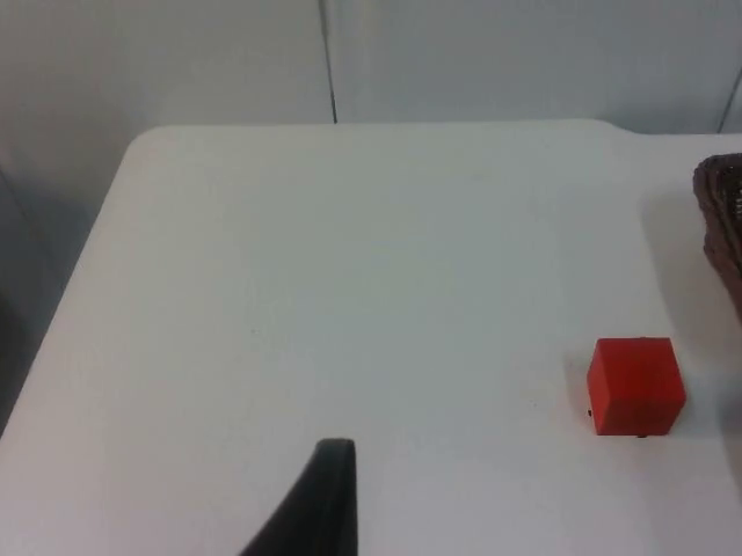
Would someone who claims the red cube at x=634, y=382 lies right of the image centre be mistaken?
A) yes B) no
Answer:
B)
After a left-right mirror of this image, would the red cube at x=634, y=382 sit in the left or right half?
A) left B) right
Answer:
A)
